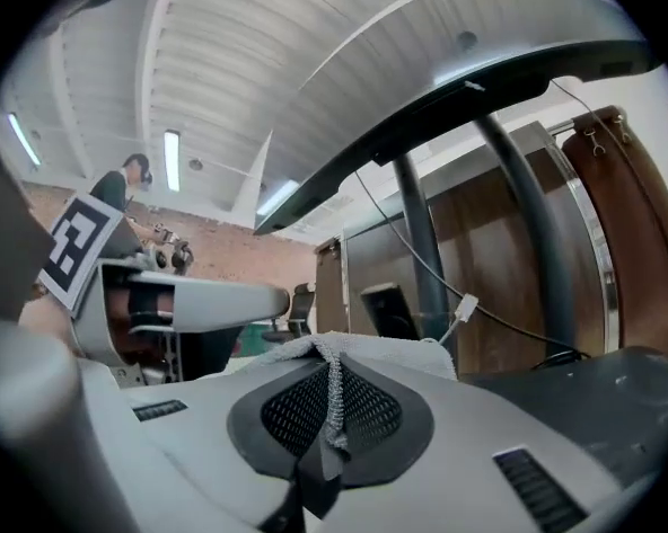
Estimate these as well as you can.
Give me the direct distance from the surface at 379,241 to the surface at 422,321. Answer in centimetres. No need to be exact.

It's about 38 centimetres.

Quick one: the surface at 457,223 nearer the lens than the surface at 379,241?

yes

What is the depth value of the surface at 462,227, in centimetres? No need to be exact.

The camera is 37 centimetres from the surface at 462,227.

Which of the surface at 251,249 and the surface at 278,149 is at the front, depth-wise?

The surface at 278,149.

